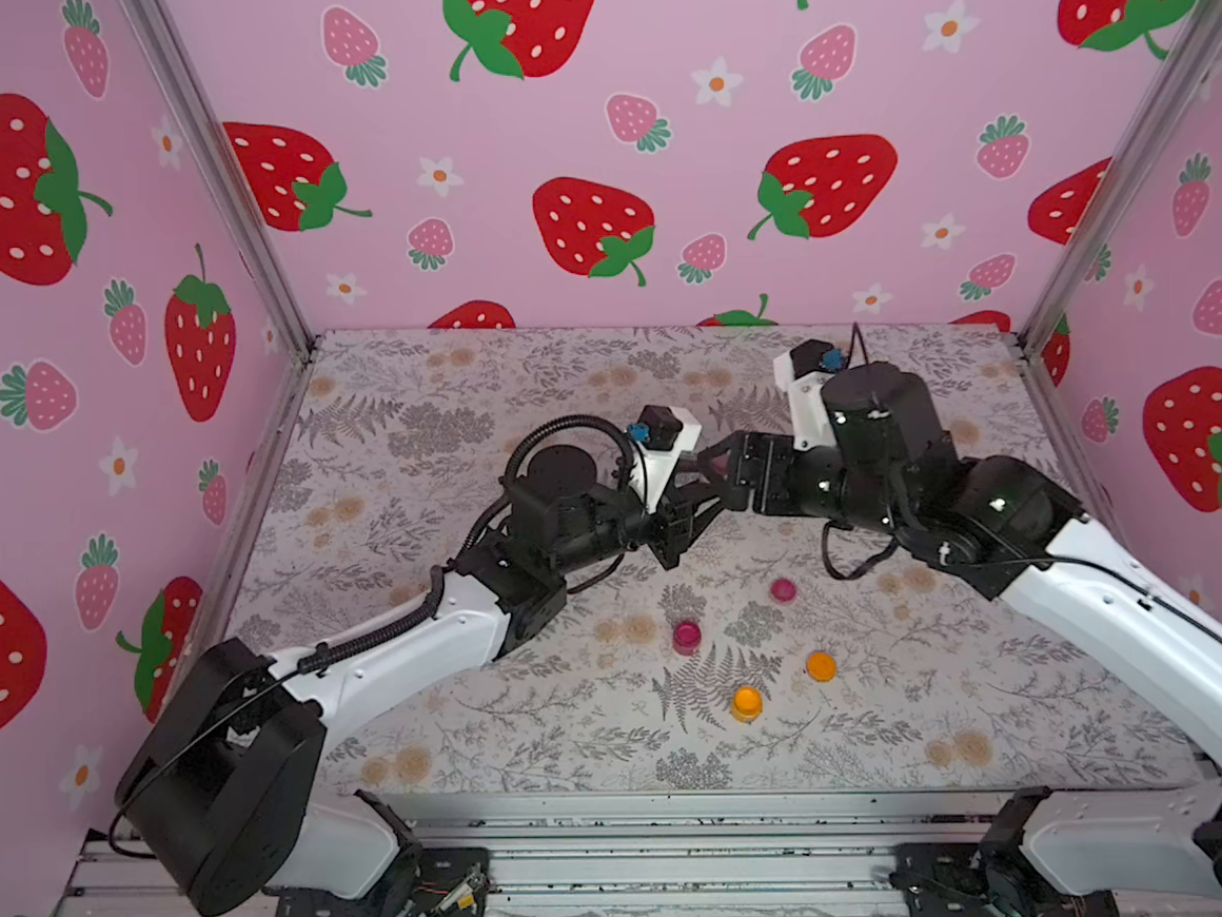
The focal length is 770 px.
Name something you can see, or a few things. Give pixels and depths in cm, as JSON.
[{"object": "aluminium base rail frame", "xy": [870, 896], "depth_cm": 75.6}, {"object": "orange paint jar", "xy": [749, 701], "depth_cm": 85.8}]
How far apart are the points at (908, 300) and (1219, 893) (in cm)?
90.5
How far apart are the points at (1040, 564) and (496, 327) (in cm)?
94.8
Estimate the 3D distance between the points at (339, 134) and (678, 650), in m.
0.781
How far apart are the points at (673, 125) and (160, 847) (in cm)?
90.3
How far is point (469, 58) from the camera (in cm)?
93.3
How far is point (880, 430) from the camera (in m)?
0.520
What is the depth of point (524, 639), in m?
0.626
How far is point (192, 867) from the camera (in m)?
0.421
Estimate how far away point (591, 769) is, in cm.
83.2
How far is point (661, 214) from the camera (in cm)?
110.4
